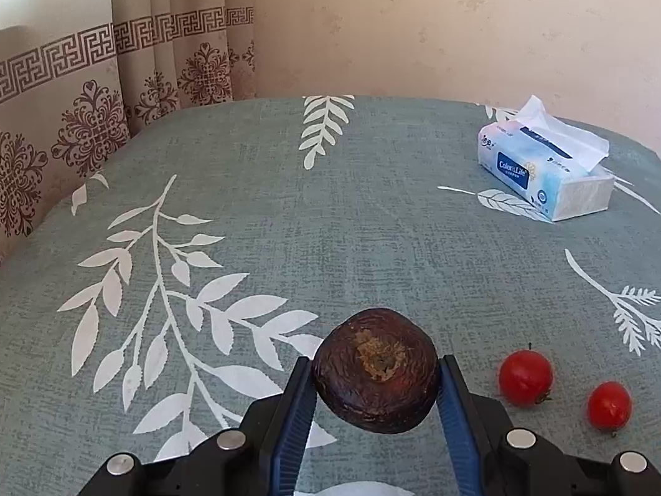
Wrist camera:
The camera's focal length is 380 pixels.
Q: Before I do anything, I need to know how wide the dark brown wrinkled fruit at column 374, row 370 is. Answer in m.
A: Roughly 0.038m
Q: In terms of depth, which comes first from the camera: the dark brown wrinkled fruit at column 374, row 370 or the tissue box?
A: The dark brown wrinkled fruit
